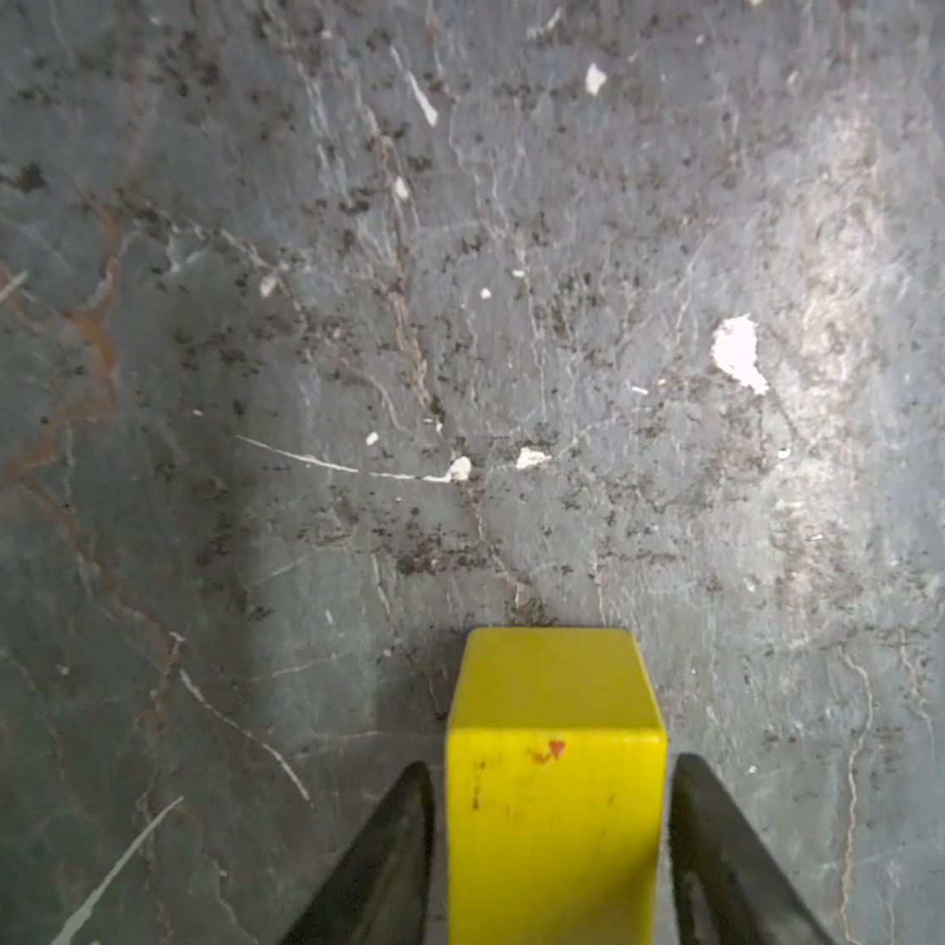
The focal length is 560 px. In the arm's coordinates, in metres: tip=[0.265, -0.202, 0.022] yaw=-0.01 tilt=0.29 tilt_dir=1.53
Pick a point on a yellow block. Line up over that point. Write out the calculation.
Yellow block: at (554, 818)
Where the gripper would land: (552, 797)
Gap right in the image: about 0.000 m
Gap up in the image: about 0.013 m, after correcting for the viewing angle (in raw pixels, the point is below the landing spot)
Image right, in the arm's axes = (cos(yaw), sin(yaw)) = (cos(-0.01), sin(-0.01)) = (1.000, -0.010)
Image up, in the arm's axes = (-sin(yaw), cos(yaw)) = (0.010, 1.000)
Move = gap right * image right + gap up * image up = 0.000 * (1.000, -0.010) + 0.013 * (0.010, 1.000) = (0.000, 0.013) m
Goal = tip + move = (0.265, -0.202) + (0.000, 0.013) = (0.265, -0.189) m
Distance to move = sqrt(0.000^2 + 0.013^2) = 0.013 m
Lined up before the move (within 0.02 m)? 0.013 < 0.02, so yes
